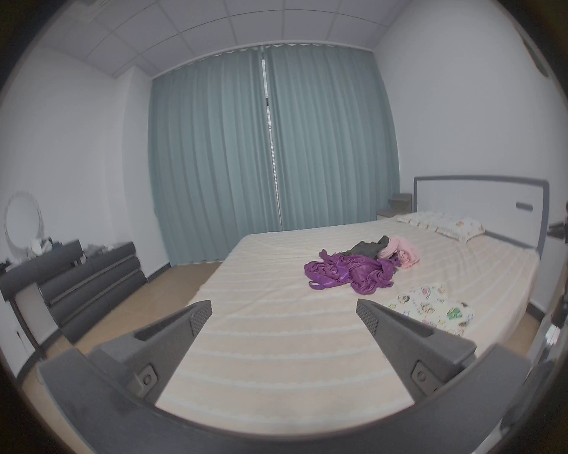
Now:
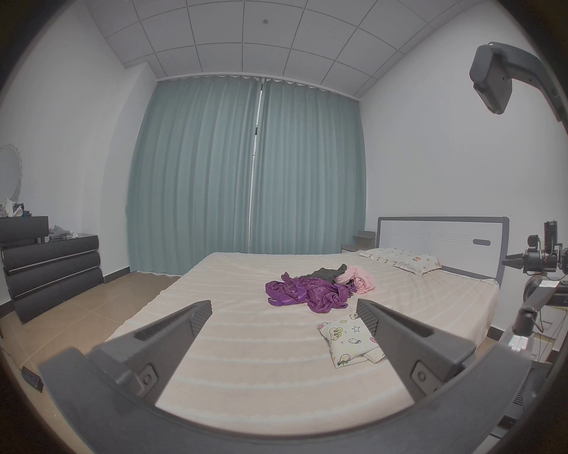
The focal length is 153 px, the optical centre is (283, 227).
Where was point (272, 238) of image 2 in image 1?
[303, 211]
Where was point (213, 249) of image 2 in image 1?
[245, 231]
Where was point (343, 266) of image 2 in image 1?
[385, 238]
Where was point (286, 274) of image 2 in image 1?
[323, 251]
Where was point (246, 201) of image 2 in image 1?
[271, 177]
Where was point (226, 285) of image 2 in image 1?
[264, 270]
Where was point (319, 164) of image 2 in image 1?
[342, 126]
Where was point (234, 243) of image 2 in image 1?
[265, 222]
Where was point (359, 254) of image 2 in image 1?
[398, 220]
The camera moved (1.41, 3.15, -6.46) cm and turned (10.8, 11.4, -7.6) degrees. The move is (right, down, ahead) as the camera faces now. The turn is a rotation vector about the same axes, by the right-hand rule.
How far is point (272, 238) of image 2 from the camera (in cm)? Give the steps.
Same point in image 1: (303, 211)
Lens distortion: small
Corrected for the turn = (303, 211) rotated by (-10.8, -11.4, 7.6) degrees = (272, 241)
Disparity in y = 241 - 238 = 3 px, too small to triangulate
Depth by eye ≈ 182.9 cm
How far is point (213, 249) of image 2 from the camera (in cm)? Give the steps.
Same point in image 1: (245, 231)
Lens distortion: small
Corrected for the turn = (245, 231) rotated by (-10.8, -11.4, 7.6) degrees = (207, 254)
Disparity in x = 207 - 213 = -6 px, too small to triangulate
Depth by eye ≈ 168.9 cm
